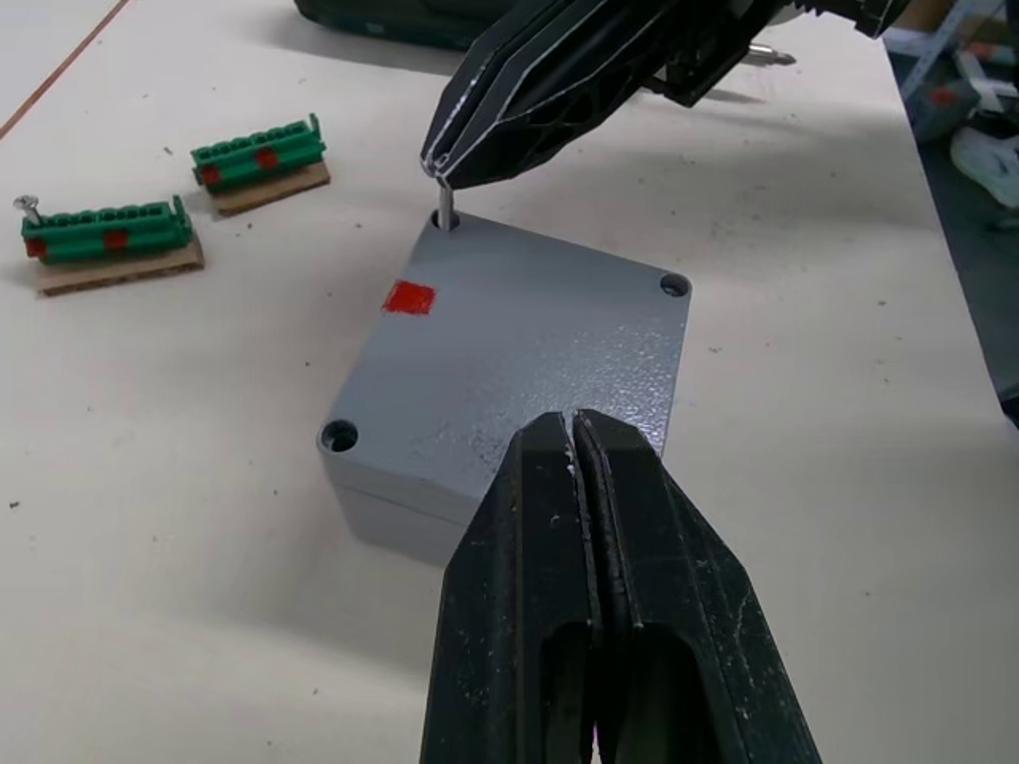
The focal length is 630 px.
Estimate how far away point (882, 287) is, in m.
0.250
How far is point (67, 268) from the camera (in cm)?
20.6
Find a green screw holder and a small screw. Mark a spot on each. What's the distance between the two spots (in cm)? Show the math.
Green screw holder: at (257, 158), depth ≈ 22.7 cm
Small screw: at (26, 202), depth ≈ 21.9 cm
Offset across the image ≈ 8.1 cm
Depth offset = 22.7 − 21.9 = 0.8 cm
Total distance = √(offset across the image² + depth offset²) = √(8.1² + 0.8²) = 8.1 cm
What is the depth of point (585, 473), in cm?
7.8
